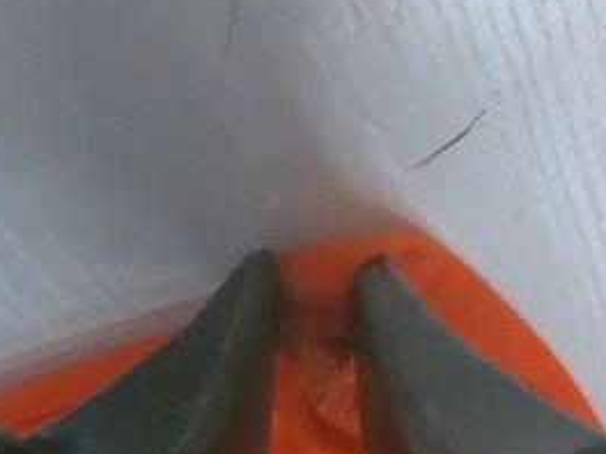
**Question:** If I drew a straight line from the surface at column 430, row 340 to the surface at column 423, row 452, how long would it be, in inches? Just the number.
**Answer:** 1.3

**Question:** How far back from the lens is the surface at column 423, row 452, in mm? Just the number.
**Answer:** 70

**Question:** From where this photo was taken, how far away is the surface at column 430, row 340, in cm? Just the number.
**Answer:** 10.3

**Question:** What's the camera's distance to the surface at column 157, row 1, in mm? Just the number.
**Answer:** 120

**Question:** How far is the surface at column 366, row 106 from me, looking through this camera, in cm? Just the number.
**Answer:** 13.3

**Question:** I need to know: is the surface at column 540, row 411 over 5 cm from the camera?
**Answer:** yes

